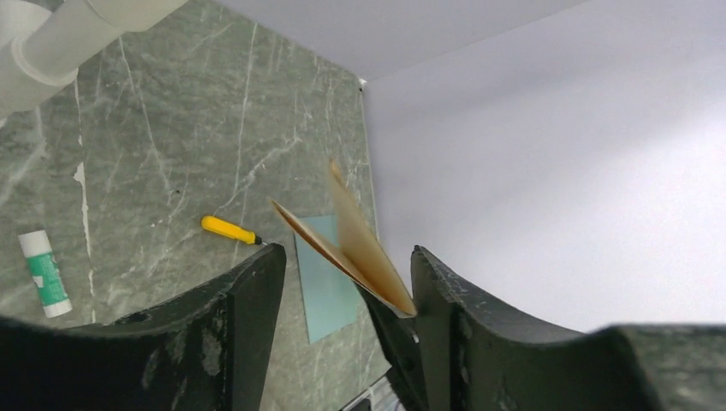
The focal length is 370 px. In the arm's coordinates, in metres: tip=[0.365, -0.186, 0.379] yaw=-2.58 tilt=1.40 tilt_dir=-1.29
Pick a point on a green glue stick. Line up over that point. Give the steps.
Green glue stick: pixel (33, 240)
Going straight down, the gripper lands at: (19, 299)
Error right in the picture: about -0.009 m (measured parallel to the ground, though from here the point appears right of the landing spot)
Error up in the picture: about 0.051 m
Picture right, in the arm's axes = (cos(yaw), sin(yaw)) = (cos(-2.58), sin(-2.58)) = (-0.846, -0.533)
Picture up, in the arm's axes = (-sin(yaw), cos(yaw)) = (0.533, -0.846)
Move = error right * picture right + error up * picture up = -0.009 * (-0.846, -0.533) + 0.051 * (0.533, -0.846) = (0.035, -0.038) m
New position = tip + move = (0.365, -0.186) + (0.035, -0.038) = (0.400, -0.224) m
Length of the move = sqrt(0.035^2 + (-0.038)^2) = 0.052 m
Lined up already (within 0.02 m)? 0.052 >= 0.02, so no
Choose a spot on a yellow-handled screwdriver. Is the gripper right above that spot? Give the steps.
Yellow-handled screwdriver: pixel (215, 224)
Going straight down, the gripper lands at: (19, 299)
Error right in the picture: about 0.176 m
Error up in the picture: about 0.116 m
Picture right, in the arm's axes = (cos(yaw), sin(yaw)) = (cos(-2.58), sin(-2.58)) = (-0.846, -0.533)
Picture up, in the arm's axes = (-sin(yaw), cos(yaw)) = (0.533, -0.846)
Move = error right * picture right + error up * picture up = 0.176 * (-0.846, -0.533) + 0.116 * (0.533, -0.846) = (-0.087, -0.192) m
New position = tip + move = (0.365, -0.186) + (-0.087, -0.192) = (0.278, -0.378) m
Length of the move = sqrt((-0.087)^2 + (-0.192)^2) = 0.211 m
Lined up (within 0.02 m)? 0.211 >= 0.02, so no
